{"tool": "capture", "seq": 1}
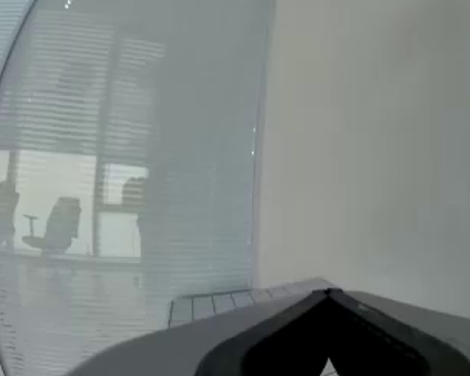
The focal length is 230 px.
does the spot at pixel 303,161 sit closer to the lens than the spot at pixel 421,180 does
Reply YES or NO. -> NO
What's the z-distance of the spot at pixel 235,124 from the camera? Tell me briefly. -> The spot at pixel 235,124 sits 92.0 centimetres from the camera.
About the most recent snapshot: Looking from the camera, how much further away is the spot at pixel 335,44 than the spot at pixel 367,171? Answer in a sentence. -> Relative to the spot at pixel 367,171, the spot at pixel 335,44 is further back by 19.8 centimetres.
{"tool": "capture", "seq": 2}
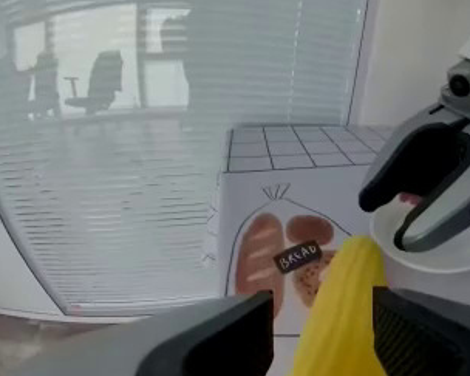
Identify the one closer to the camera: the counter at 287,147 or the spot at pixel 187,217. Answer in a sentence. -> Of the counter at 287,147 and the spot at pixel 187,217, the camera is closer to the counter at 287,147.
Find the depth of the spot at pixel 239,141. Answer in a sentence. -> Measured from the camera, the spot at pixel 239,141 is 46.5 centimetres away.
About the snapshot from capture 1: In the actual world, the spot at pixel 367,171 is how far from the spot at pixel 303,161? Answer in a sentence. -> distance from the spot at pixel 367,171 to the spot at pixel 303,161 is roughly 30.6 centimetres
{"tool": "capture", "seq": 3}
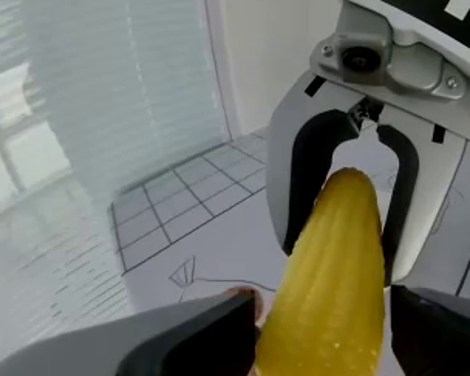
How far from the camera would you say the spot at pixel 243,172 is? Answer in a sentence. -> Measured from the camera, the spot at pixel 243,172 is 43.3 centimetres away.
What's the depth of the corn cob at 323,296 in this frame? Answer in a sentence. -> The photo places the corn cob at 323,296 at a depth of 7.8 centimetres.
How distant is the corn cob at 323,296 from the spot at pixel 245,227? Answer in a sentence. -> In the real scene, the spot at pixel 245,227 and the corn cob at 323,296 are separated by 23.8 centimetres, point to point.
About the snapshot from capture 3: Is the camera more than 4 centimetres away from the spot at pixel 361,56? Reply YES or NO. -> YES
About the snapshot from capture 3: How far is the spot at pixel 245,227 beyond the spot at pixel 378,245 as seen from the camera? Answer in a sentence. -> The spot at pixel 245,227 is more remote from the camera than the spot at pixel 378,245 by 20.7 centimetres.
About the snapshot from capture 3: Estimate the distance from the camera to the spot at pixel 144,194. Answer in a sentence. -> Relative to the camera, the spot at pixel 144,194 sits at a depth of 46.5 centimetres.
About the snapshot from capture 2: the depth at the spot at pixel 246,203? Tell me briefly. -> The depth of the spot at pixel 246,203 is 28.8 centimetres.
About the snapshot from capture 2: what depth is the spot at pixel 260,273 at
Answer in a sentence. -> The spot at pixel 260,273 lies at roughly 19.8 centimetres from the camera.
